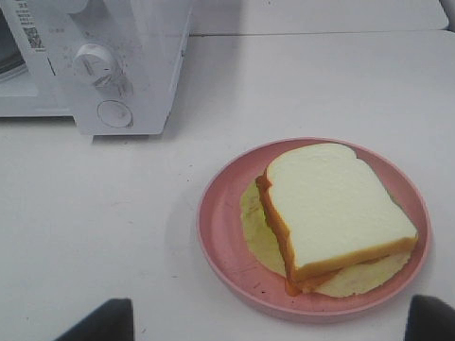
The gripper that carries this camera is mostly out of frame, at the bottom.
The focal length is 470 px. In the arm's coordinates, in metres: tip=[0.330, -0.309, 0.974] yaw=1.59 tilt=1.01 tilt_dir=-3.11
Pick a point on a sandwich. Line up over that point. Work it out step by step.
Sandwich: pixel (336, 213)
Where the gripper would land: below the picture
Error right in the picture ≈ 0.060 m
Error up in the picture ≈ 0.190 m
Picture right, in the arm's axes = (cos(yaw), sin(yaw)) = (cos(1.59), sin(1.59)) = (-0.019, 1.000)
Picture up, in the arm's axes = (-sin(yaw), cos(yaw)) = (-1.000, -0.019)
Move = error right * picture right + error up * picture up = 0.060 * (-0.019, 1.000) + 0.190 * (-1.000, -0.019) = (-0.191, 0.056) m
New position = tip + move = (0.330, -0.309) + (-0.191, 0.056) = (0.139, -0.253) m
Length of the move = sqrt((-0.191)^2 + 0.056^2) = 0.199 m
Lined up already (within 0.02 m)? 0.199 >= 0.02, so no
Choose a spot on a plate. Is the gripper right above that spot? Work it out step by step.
Plate: pixel (218, 228)
Where the gripper would land: below the picture
Error right in the picture ≈ -0.046 m
Error up in the picture ≈ 0.209 m
Picture right, in the arm's axes = (cos(yaw), sin(yaw)) = (cos(1.59), sin(1.59)) = (-0.019, 1.000)
Picture up, in the arm's axes = (-sin(yaw), cos(yaw)) = (-1.000, -0.019)
Move = error right * picture right + error up * picture up = -0.046 * (-0.019, 1.000) + 0.209 * (-1.000, -0.019) = (-0.208, -0.050) m
New position = tip + move = (0.330, -0.309) + (-0.208, -0.050) = (0.122, -0.359) m
Length of the move = sqrt((-0.208)^2 + (-0.050)^2) = 0.214 m
Lined up (within 0.02 m)? 0.214 >= 0.02, so no
